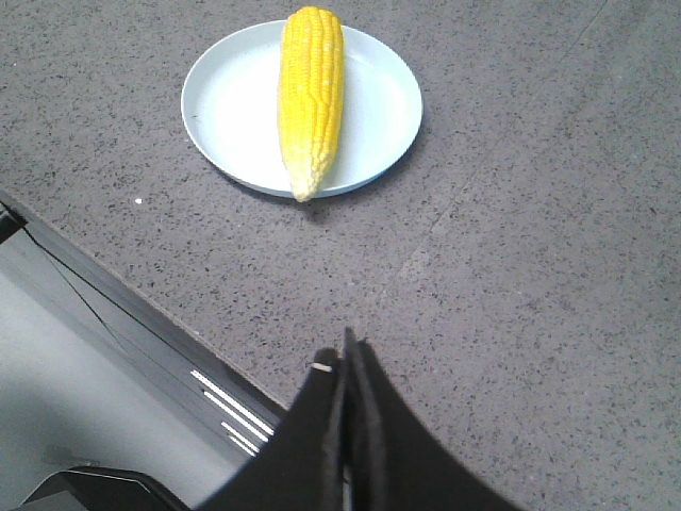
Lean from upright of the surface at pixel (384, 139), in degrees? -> 70 deg
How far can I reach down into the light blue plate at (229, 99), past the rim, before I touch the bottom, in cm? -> 1.7 centimetres
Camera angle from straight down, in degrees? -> 30 deg
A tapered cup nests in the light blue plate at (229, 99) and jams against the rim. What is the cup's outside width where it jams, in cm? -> 17.6 centimetres
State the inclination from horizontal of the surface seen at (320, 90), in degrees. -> 15 deg
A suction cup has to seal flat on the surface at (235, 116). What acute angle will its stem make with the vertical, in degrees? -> 1 deg
